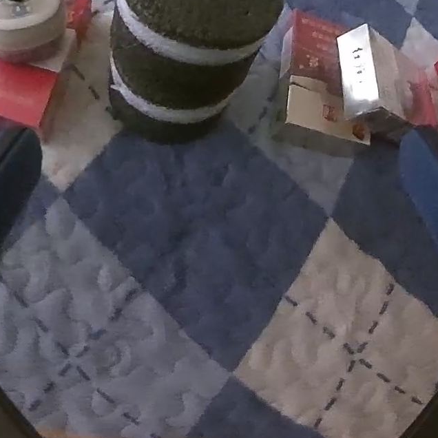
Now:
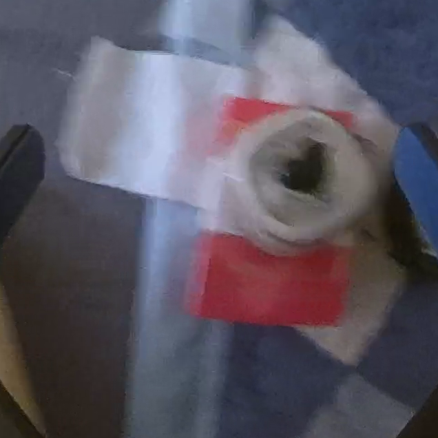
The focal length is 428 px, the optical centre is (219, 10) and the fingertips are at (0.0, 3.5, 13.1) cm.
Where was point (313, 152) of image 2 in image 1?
out of view
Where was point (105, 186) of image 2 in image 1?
out of view
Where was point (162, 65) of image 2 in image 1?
out of view
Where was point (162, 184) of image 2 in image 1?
out of view
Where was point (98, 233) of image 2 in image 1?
out of view
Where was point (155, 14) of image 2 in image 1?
out of view
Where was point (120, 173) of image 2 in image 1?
out of view
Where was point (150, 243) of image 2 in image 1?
out of view
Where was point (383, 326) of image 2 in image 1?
[91, 164]
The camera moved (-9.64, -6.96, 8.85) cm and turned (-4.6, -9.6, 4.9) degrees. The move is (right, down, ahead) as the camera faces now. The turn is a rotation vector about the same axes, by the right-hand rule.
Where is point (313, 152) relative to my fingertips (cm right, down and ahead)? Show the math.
Match in image 1: out of view, so can't triangulate
Estimated depth: about 13.4 cm
Right of the camera: about 3.1 cm
Down from the camera: about 4.7 cm
Offset = (right, down, depth) - fingertips = (3.1, 4.7, 13.4) - (0.0, 3.5, 13.1) = (3.1, 1.2, 0.3) cm
Between the fingers? maybe
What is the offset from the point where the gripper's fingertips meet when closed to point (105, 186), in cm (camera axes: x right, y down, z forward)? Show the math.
Match in image 1: out of view, so can't triangulate
Estimated depth: about 17.1 cm
Right of the camera: about -5.0 cm
Down from the camera: about 7.7 cm
Offset = (right, down, depth) - fingertips = (-5.0, 7.7, 17.1) - (0.0, 3.5, 13.1) = (-5.0, 4.2, 4.0) cm
Between the fingers? no
